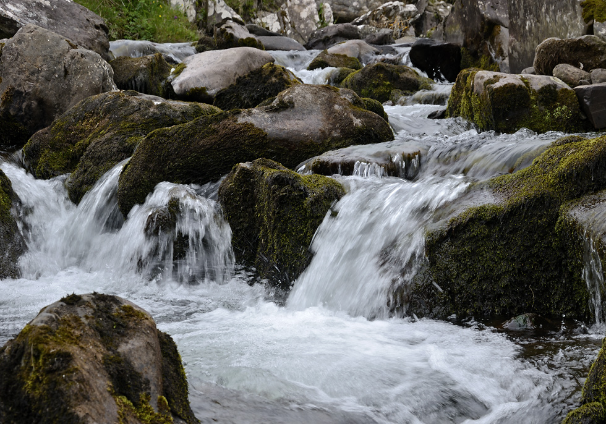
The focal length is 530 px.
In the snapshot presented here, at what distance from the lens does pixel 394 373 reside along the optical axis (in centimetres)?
270

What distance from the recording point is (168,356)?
78.2 inches

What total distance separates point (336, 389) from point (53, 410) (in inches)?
55.7

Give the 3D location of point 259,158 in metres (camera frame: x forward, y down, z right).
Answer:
(5.39, -0.55, -0.45)

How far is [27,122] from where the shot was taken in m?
8.36

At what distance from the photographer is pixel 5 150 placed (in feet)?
26.6

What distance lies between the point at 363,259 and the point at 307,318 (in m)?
0.64

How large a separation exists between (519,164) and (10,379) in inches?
165

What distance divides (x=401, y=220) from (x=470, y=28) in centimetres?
1035

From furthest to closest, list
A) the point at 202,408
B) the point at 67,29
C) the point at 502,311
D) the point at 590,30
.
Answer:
the point at 67,29
the point at 590,30
the point at 502,311
the point at 202,408

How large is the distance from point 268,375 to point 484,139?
15.0 feet

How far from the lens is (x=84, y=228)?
19.8 feet

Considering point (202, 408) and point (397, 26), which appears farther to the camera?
point (397, 26)

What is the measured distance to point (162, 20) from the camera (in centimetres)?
1839

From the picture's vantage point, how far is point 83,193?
6.61 metres

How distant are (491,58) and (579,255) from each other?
10.1m

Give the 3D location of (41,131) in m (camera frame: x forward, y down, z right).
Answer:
(7.72, -1.18, -3.83)

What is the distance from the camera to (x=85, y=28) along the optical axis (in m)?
10.8

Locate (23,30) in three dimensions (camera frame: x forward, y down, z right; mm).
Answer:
(8539, -2934, -4523)

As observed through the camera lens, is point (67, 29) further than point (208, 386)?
Yes

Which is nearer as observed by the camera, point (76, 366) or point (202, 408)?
point (76, 366)

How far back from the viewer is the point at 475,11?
12391 millimetres

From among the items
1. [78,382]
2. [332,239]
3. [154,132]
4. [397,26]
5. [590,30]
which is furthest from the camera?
[397,26]
